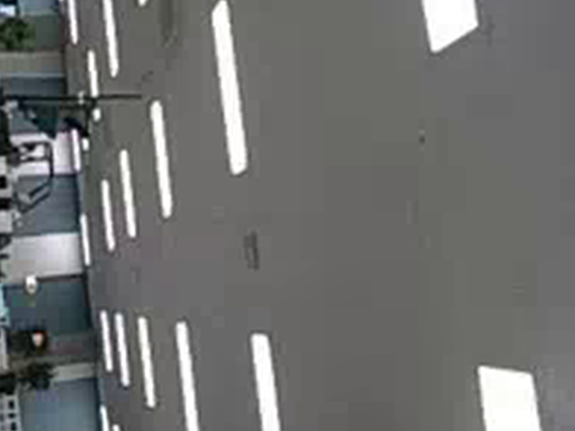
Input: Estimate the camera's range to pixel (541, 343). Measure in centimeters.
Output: Approximately 215.7 centimeters
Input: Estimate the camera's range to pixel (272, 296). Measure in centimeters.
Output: Approximately 431.4 centimeters
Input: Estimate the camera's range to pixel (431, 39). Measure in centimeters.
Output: Approximately 254.8 centimeters
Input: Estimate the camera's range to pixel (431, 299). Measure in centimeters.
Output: Approximately 269.2 centimeters
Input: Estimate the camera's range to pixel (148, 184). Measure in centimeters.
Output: Approximately 757.5 centimeters
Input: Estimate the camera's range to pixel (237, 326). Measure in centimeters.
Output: Approximately 502.4 centimeters
